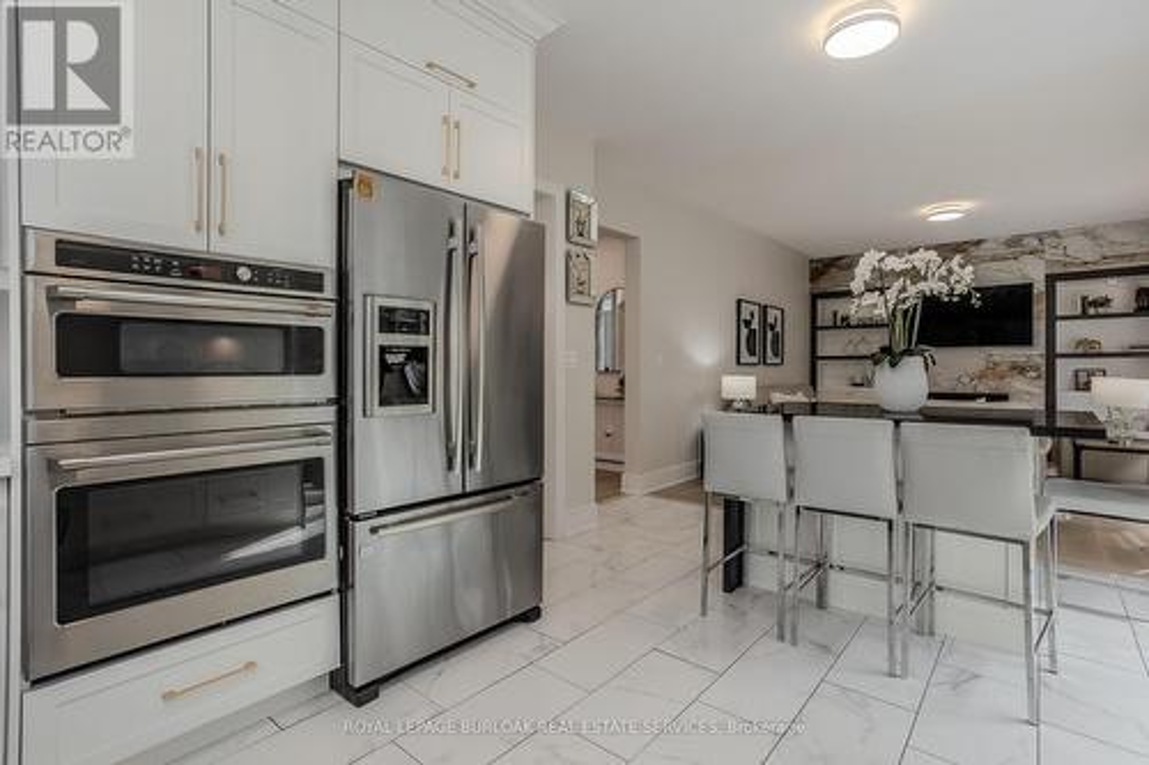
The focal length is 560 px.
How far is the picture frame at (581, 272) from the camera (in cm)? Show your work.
Edges: (580, 246), (578, 304)
Actual size ≈ 40.2 cm
Size in pixels = √((580 - 578)² + (304 - 246)²) = 58 px
Depth = focal length × actual size / size in pixels = 560 × 40.2 / 58 = 388.1 cm
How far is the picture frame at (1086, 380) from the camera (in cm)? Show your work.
Edges: (1072, 374), (1107, 374)
Actual size ≈ 39.8 cm
Size in pixels = 1107 - 1072 = 35 px
Depth = focal length × actual size / size in pixels = 560 × 39.8 / 35 = 636.8 cm
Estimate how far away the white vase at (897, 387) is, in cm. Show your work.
Edges: (904, 356), (904, 413)
Actual size ≈ 26.5 cm
Size in pixels = 413 - 356 = 57 px
Depth = focal length × actual size / size in pixels = 560 × 26.5 / 57 = 260.4 cm
